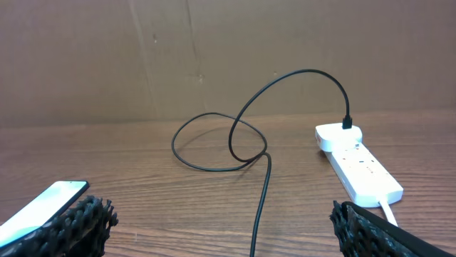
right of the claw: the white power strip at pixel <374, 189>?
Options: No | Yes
Yes
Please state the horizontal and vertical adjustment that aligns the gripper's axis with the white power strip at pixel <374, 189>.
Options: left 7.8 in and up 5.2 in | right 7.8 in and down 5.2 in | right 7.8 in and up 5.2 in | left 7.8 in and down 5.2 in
right 7.8 in and down 5.2 in
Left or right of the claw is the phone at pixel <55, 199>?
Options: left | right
left
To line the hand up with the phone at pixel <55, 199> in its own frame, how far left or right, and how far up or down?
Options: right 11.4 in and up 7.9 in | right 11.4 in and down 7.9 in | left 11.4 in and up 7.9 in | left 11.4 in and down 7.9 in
left 11.4 in and down 7.9 in
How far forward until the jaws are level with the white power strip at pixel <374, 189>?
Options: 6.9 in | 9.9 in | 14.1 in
6.9 in
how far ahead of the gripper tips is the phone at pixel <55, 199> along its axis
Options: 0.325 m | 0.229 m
0.229 m
